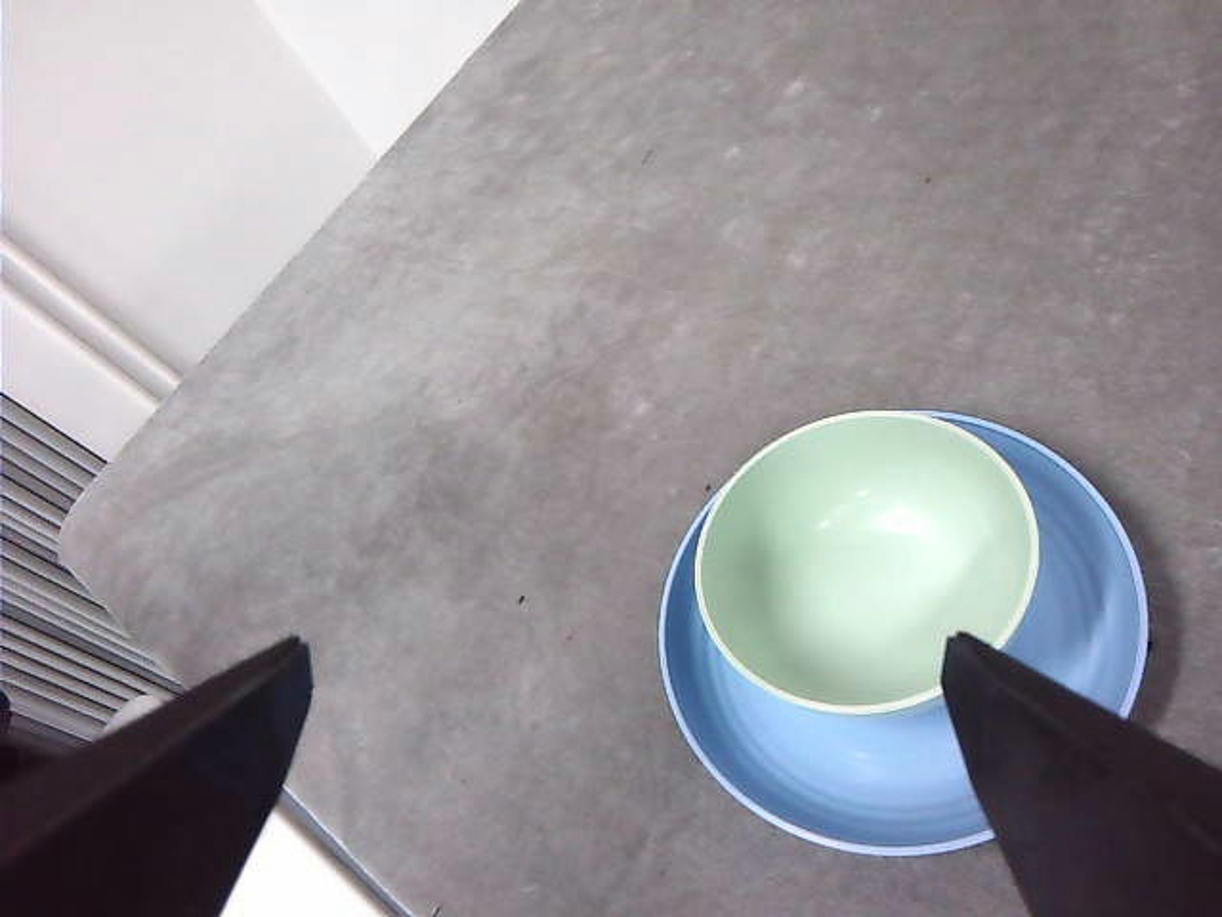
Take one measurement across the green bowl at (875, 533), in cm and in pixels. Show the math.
Physical span ≈ 13.3 cm
Edges: (732, 662), (999, 457)
Span in pixels = √((999 - 732)² + (662 - 457)²) = 337 px
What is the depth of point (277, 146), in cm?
123.6
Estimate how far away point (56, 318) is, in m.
1.121
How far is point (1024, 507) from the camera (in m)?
0.329
